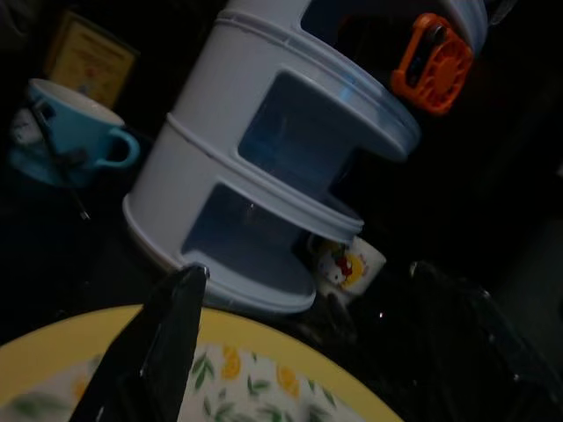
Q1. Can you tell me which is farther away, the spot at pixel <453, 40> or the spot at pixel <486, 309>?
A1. spot at pixel <453, 40>

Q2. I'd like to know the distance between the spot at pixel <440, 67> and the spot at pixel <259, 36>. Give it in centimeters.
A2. 14.1

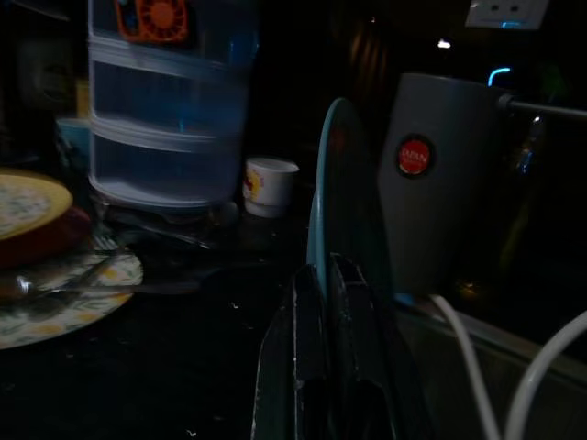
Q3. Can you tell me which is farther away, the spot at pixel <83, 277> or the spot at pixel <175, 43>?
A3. spot at pixel <175, 43>

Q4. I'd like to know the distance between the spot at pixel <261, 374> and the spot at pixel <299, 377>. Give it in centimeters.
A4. 1.2

